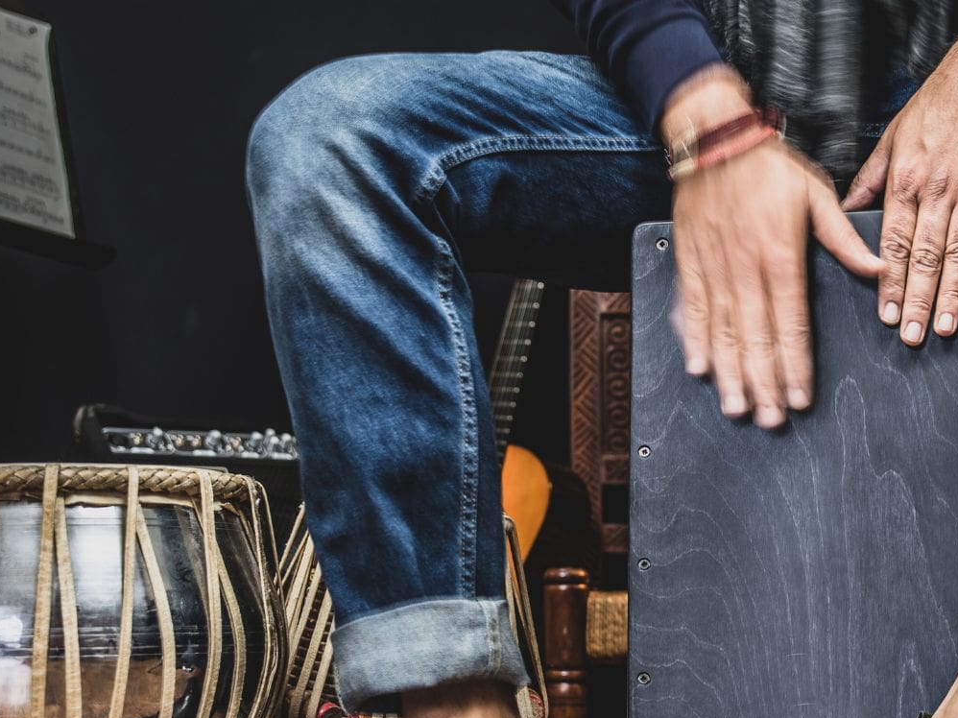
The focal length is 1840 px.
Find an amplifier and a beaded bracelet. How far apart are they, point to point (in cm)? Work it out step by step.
Amplifier: pixel (194, 450), depth ≈ 212.5 cm
Beaded bracelet: pixel (720, 139), depth ≈ 125.7 cm
Offset across the image ≈ 60.7 cm
Depth offset = 212.5 - 125.7 = 86.8 cm
Straight-line distance = √(offset across the image² + depth offset²) = √(60.7² + 86.8²) = 105.9 cm
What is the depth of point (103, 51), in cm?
273.0
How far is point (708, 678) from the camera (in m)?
1.27
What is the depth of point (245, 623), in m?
1.56
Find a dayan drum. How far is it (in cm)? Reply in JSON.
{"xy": [315, 706], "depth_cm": 168.6}
